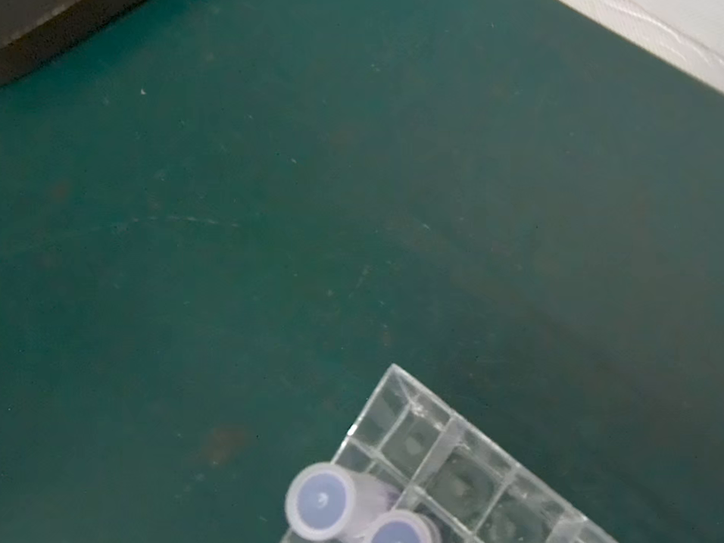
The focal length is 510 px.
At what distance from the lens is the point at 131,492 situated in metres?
0.24

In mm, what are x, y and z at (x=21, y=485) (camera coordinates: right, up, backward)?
(-140, -86, -251)

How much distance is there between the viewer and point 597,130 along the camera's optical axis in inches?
10.71

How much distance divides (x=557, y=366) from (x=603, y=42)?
0.645 feet

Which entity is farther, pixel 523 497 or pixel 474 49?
pixel 474 49

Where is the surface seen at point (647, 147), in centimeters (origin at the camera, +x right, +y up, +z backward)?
(15.9, 6.6, -26.2)

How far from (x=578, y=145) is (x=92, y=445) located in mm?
273

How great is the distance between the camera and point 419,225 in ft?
0.88

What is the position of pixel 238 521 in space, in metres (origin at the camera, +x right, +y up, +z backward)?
(-0.049, -0.098, -0.226)

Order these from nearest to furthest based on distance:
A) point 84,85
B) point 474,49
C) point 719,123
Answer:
point 719,123 < point 474,49 < point 84,85

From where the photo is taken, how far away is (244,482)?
0.759 ft

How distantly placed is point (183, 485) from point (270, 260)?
10.3cm

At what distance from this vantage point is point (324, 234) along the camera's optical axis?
275mm

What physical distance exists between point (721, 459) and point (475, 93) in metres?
0.22

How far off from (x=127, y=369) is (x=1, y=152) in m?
0.15

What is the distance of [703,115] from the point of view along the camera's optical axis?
0.868 ft

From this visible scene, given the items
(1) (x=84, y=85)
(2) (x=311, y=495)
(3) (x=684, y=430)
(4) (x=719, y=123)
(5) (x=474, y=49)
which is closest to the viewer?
(2) (x=311, y=495)

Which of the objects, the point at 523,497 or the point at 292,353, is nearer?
the point at 523,497

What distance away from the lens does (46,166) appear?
322mm

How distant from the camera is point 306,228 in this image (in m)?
0.28

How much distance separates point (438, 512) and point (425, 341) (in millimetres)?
72

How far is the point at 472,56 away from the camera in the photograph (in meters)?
0.31

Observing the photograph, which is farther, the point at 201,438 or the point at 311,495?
the point at 201,438
